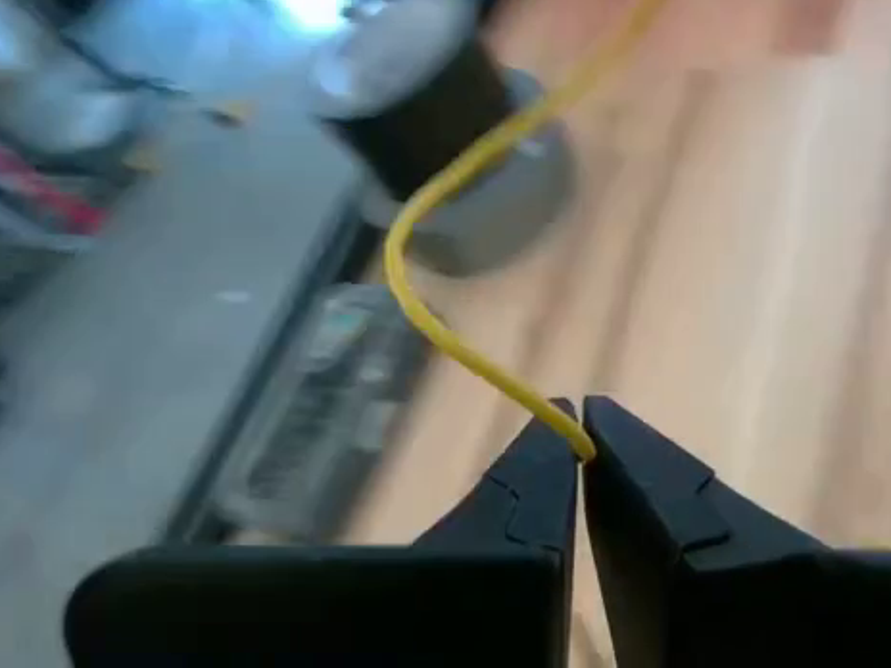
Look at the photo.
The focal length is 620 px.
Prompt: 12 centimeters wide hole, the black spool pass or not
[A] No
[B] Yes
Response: [B] Yes

